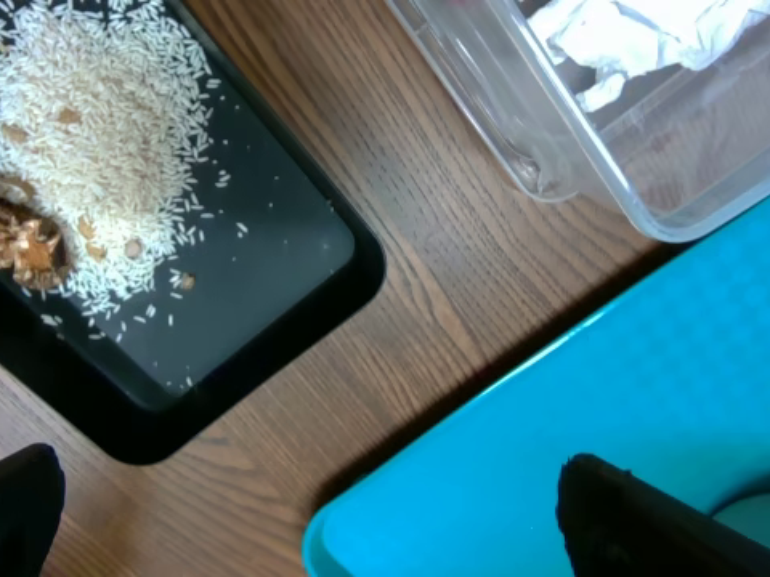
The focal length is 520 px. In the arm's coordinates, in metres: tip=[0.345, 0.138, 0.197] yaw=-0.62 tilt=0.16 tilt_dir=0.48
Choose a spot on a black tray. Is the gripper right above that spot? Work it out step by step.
Black tray: pixel (287, 279)
Spot straight below the gripper: (286, 238)
Offset right in the image ≈ 0.000 m
Offset up in the image ≈ -0.024 m
Image right, in the arm's axes = (cos(yaw), sin(yaw)) = (cos(-0.62), sin(-0.62)) = (0.814, -0.581)
Image up, in the arm's axes = (-sin(yaw), cos(yaw)) = (0.581, 0.814)
Move = offset right × image right + offset up × image up = 0.000 × (0.814, -0.581) + (-0.024) × (0.581, 0.814) = (-0.014, -0.020) m
New position = tip + move = (0.345, 0.138) + (-0.014, -0.020) = (0.331, 0.118) m
Length of the move = √((-0.014)² + (-0.020)²) = 0.024 m
Lined up (within 0.02 m)? 0.024 ≥ 0.02, so no
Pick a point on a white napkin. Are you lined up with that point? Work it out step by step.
White napkin: pixel (626, 37)
Spot straight below the gripper: (286, 238)
Offset right in the image ≈ 0.150 m
Offset up in the image ≈ 0.098 m
Image right, in the arm's axes = (cos(yaw), sin(yaw)) = (cos(-0.62), sin(-0.62)) = (0.814, -0.581)
Image up, in the arm's axes = (-sin(yaw), cos(yaw)) = (0.581, 0.814)
Move = offset right × image right + offset up × image up = 0.150 × (0.814, -0.581) + 0.098 × (0.581, 0.814) = (0.179, -0.007) m
New position = tip + move = (0.345, 0.138) + (0.179, -0.007) = (0.524, 0.131) m
Length of the move = √(0.179² + (-0.007)²) = 0.179 m
Lined up (within 0.02 m)? 0.179 ≥ 0.02, so no
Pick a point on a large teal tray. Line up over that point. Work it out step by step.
Large teal tray: pixel (676, 390)
Spot straight below the gripper: (286, 238)
Offset right in the image ≈ 0.250 m
Offset up in the image ≈ -0.101 m
Image right, in the arm's axes = (cos(yaw), sin(yaw)) = (cos(-0.62), sin(-0.62)) = (0.814, -0.581)
Image up, in the arm's axes = (-sin(yaw), cos(yaw)) = (0.581, 0.814)
Move = offset right × image right + offset up × image up = 0.250 × (0.814, -0.581) + (-0.101) × (0.581, 0.814) = (0.145, -0.227) m
New position = tip + move = (0.345, 0.138) + (0.145, -0.227) = (0.490, -0.089) m
Length of the move = √(0.145² + (-0.227)²) = 0.269 m
Lined up before moving (within 0.02 m)? 0.269 ≥ 0.02, so no
